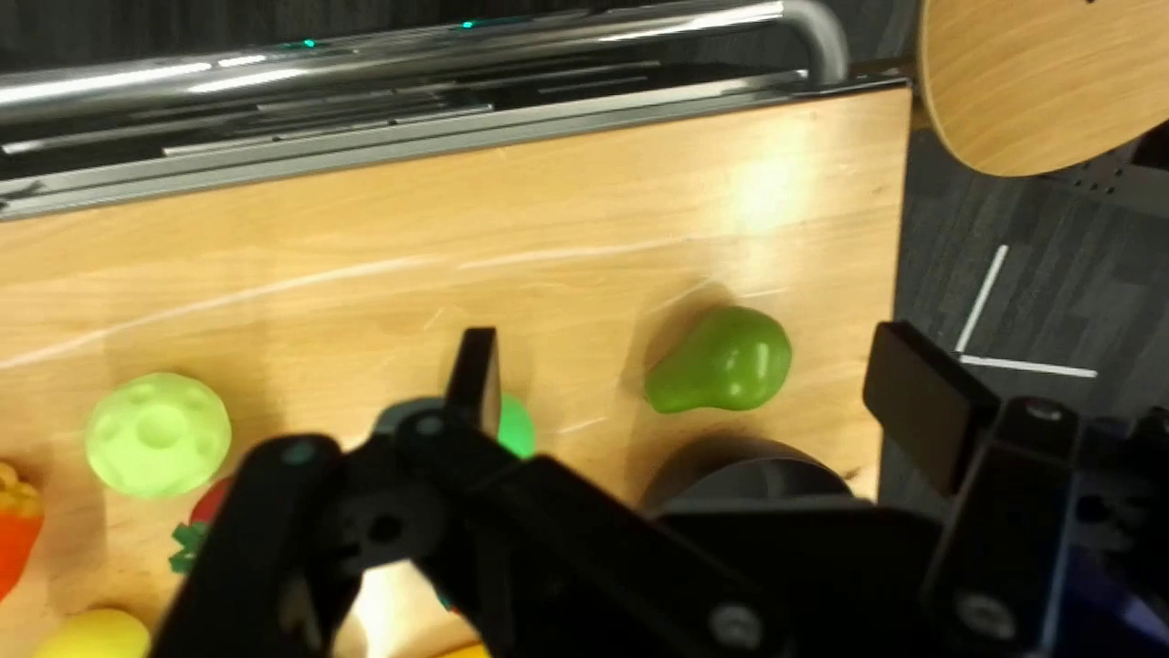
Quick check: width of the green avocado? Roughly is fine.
0.08 meters
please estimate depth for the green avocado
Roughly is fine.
0.40 meters
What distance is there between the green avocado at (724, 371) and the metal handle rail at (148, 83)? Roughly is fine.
0.35 meters
